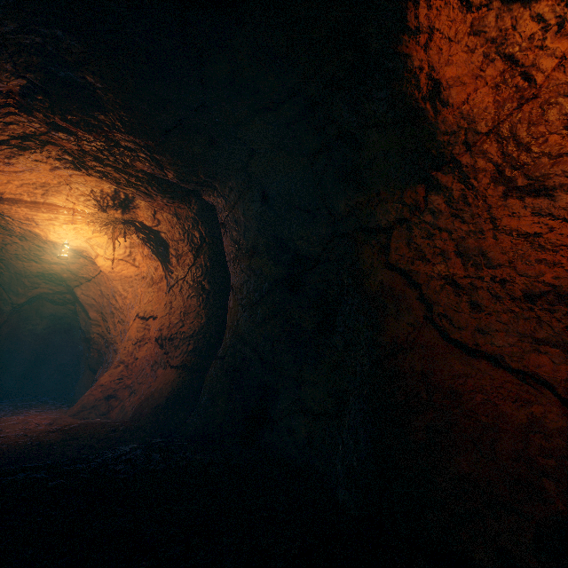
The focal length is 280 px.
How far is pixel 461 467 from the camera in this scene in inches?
80.7

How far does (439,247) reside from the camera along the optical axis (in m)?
3.22

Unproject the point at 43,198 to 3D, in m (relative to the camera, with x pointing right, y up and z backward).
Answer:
(-5.81, 2.06, -6.84)

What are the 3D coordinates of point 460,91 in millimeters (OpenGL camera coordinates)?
(1754, 1913, -2828)

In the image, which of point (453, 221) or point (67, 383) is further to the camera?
point (67, 383)

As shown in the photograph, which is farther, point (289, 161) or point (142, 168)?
point (142, 168)

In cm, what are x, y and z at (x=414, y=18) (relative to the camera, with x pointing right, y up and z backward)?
(125, 253, -270)

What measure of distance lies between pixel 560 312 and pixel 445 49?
8.92 feet

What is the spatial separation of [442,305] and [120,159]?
541cm

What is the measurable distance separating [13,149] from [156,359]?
472 cm

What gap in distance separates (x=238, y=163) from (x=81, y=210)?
16.0 ft

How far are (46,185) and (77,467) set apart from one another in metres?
6.44

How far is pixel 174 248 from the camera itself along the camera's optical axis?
6.83 metres

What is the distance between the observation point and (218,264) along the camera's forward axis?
248 inches

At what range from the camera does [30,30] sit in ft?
10.3

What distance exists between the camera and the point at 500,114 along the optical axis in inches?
109

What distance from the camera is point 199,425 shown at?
165 inches

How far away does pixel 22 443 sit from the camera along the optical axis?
382 cm

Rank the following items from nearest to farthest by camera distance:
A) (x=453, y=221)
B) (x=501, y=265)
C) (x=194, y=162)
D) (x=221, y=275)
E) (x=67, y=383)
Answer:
(x=501, y=265) < (x=453, y=221) < (x=194, y=162) < (x=221, y=275) < (x=67, y=383)

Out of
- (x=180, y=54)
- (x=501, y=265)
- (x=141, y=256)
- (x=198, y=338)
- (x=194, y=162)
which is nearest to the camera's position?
(x=501, y=265)

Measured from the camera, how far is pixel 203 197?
6012 millimetres

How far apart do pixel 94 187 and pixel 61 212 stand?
68.2 inches

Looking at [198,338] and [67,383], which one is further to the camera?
[67,383]
